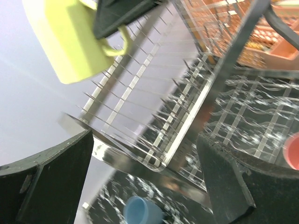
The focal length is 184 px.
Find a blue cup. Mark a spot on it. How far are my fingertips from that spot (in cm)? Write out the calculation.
Where the fingertips would meet: pixel (143, 136), depth ≈ 14.9 cm
Blue cup: pixel (140, 211), depth ≈ 53.4 cm
Forward = object depth - fingertip depth = 53.4 - 14.9 = 38.5 cm
Right of the fingertips ≈ -1.5 cm
Down from the fingertips ≈ 26.9 cm
Straight-line distance = √(forward² + right² + down²) = √(38.5² + (-1.5)² + 26.9²) = 47.0 cm
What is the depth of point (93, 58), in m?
0.219
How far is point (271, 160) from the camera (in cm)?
45.3
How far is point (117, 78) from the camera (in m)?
0.414
